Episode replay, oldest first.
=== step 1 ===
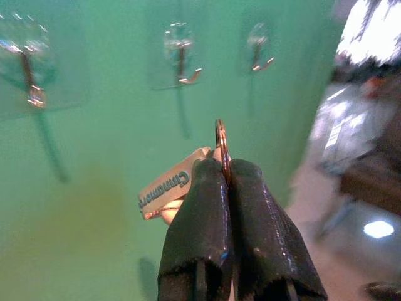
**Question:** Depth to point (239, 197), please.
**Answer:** 7.1 cm

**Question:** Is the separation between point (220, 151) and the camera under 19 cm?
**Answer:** yep

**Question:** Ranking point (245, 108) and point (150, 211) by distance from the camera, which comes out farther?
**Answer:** point (245, 108)

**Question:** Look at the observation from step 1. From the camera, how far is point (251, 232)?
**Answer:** 6.1 cm

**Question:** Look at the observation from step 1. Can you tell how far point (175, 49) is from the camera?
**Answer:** 18.3 cm

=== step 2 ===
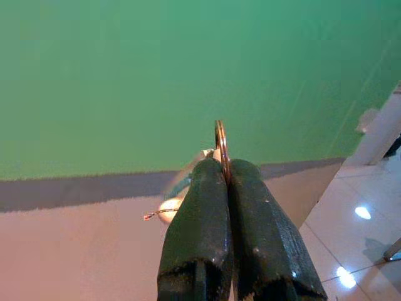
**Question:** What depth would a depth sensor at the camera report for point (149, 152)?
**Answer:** 29.8 cm

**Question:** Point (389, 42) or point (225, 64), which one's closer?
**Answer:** point (225, 64)

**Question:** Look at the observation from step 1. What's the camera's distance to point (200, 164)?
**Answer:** 9.3 cm

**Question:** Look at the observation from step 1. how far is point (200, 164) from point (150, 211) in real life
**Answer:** 6.0 cm

